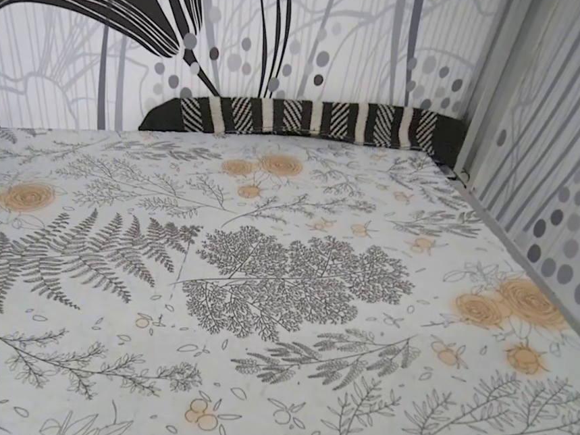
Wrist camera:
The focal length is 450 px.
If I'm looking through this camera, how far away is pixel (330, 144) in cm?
around 47.0 cm

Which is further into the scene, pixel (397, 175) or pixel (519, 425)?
pixel (397, 175)

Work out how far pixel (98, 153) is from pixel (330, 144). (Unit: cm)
around 22.1 cm

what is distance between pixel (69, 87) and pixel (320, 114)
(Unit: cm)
around 24.0 cm

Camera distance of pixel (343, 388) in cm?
around 23.2 cm

